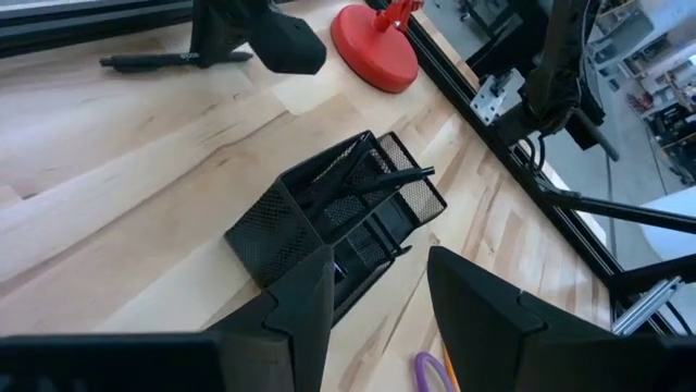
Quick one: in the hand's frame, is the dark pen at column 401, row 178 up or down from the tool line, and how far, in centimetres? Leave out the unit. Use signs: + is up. -2.3
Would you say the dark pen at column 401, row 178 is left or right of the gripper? right
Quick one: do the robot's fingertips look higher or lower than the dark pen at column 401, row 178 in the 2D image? lower
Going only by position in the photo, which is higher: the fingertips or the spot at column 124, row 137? the spot at column 124, row 137
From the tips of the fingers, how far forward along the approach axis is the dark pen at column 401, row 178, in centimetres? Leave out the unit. 16.9
